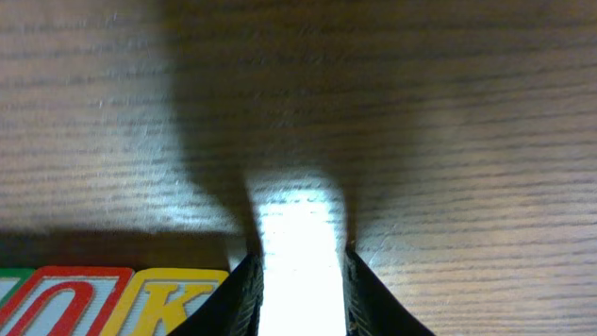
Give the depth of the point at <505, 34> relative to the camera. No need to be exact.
6 cm
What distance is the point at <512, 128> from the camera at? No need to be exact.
7 cm
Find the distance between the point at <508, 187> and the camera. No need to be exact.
8 cm
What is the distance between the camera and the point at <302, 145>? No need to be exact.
8 cm
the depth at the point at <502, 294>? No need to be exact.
10 cm
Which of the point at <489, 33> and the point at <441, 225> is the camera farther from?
The point at <441, 225>
